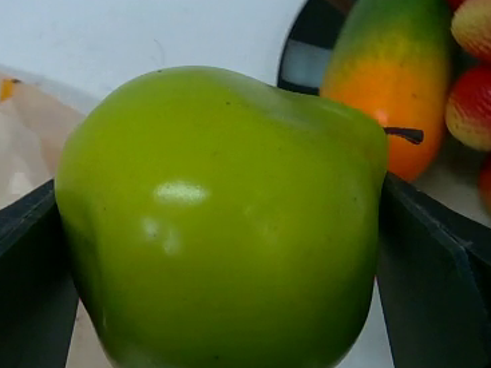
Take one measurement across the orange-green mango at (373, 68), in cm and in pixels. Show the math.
Actual size: about 5.8 cm
Endpoints: (330, 56), (447, 89)
Size in pixels = sqrt((447 - 330)^2 + (89 - 56)^2) = 122 px
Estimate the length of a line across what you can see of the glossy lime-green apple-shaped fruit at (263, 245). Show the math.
Actual size: about 6.4 cm
Endpoints: (63, 227), (376, 256)
Size in pixels = sqrt((376 - 63)^2 + (256 - 227)^2) = 314 px
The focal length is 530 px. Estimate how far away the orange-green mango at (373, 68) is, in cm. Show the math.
Depth = focal length * actual size / size in pixels = 530 * 5.8 / 122 = 25.2 cm
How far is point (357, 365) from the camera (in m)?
0.242
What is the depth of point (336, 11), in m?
0.310
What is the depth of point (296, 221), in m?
0.094
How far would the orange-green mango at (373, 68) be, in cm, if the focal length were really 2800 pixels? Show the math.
Depth = focal length * actual size / size in pixels = 2800 * 5.8 / 122 = 133.1 cm
